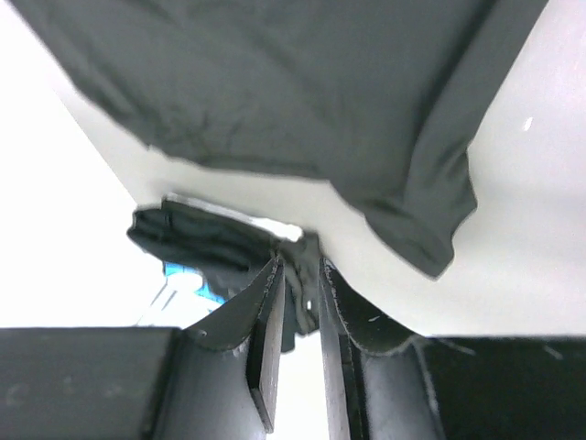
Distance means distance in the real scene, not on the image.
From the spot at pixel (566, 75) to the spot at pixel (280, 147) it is 0.196 m.
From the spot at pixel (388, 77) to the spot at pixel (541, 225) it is 0.152 m.
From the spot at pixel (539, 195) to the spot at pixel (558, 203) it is 0.012 m.
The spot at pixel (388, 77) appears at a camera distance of 0.216 m.
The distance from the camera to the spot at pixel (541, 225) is 0.250 m.
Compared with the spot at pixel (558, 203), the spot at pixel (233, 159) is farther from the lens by 0.112 m.
